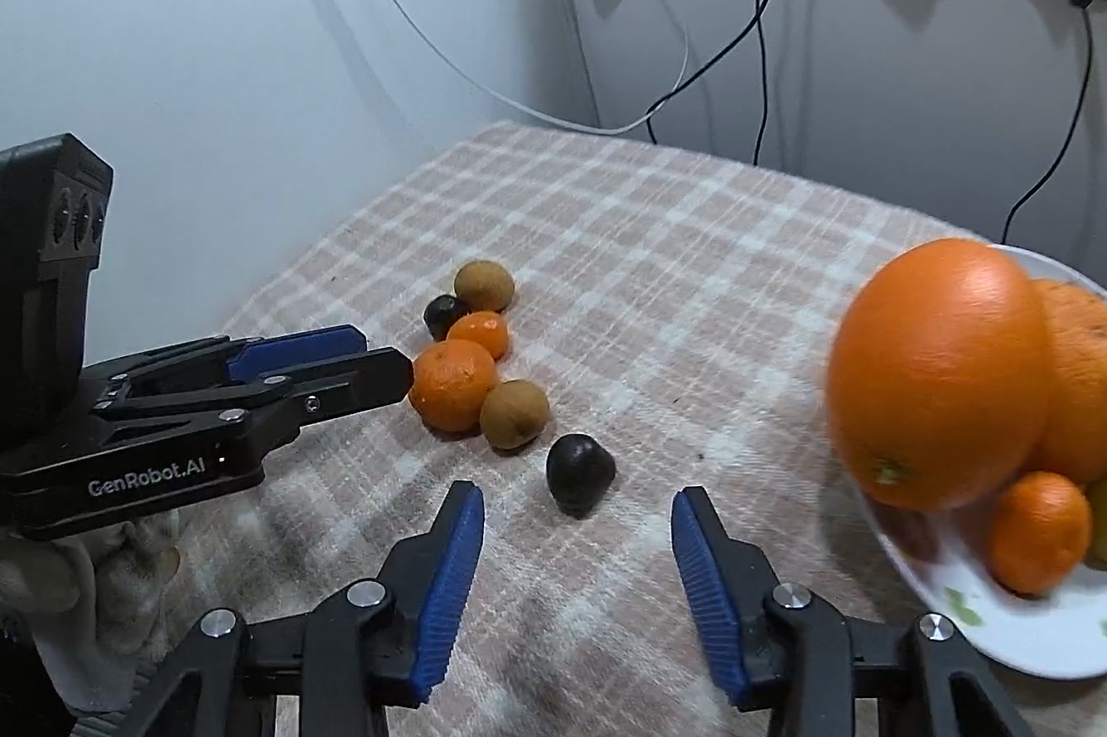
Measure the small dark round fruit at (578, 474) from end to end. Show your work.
True span ~ 2.4 cm
Opposite edges: (550, 448), (602, 496)
Span in pixels = sqrt((602 - 550)**2 + (496 - 448)**2) = 71 px
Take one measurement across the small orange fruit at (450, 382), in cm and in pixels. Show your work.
True span ~ 3.8 cm
Opposite edges: (430, 425), (470, 341)
Span in pixels = sqrt((470 - 430)**2 + (425 - 341)**2) = 93 px
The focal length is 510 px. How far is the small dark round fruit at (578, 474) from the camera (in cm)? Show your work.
Depth = focal length * true span / span in pixels = 510 * 2.4 / 71 = 17.2 cm
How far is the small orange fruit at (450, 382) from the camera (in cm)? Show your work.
Depth = focal length * true span / span in pixels = 510 * 3.8 / 93 = 20.8 cm
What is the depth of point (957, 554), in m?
0.113
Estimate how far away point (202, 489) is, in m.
0.097
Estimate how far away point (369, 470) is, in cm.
20.5
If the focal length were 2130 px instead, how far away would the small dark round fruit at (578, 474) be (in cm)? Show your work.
Depth = focal length * true span / span in pixels = 2130 * 2.4 / 71 = 72.0 cm
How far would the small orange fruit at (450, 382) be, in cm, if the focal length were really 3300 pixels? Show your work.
Depth = focal length * true span / span in pixels = 3300 * 3.8 / 93 = 134.8 cm
